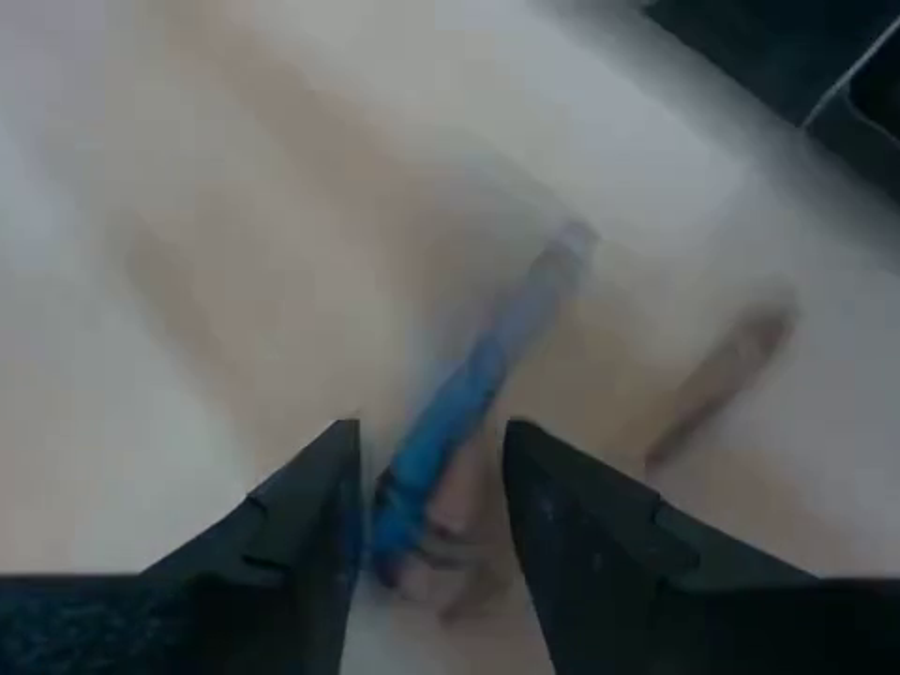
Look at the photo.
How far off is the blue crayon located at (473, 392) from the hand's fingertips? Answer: Something like 1.5 cm.
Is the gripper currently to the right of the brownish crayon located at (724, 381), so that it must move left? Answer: Nope
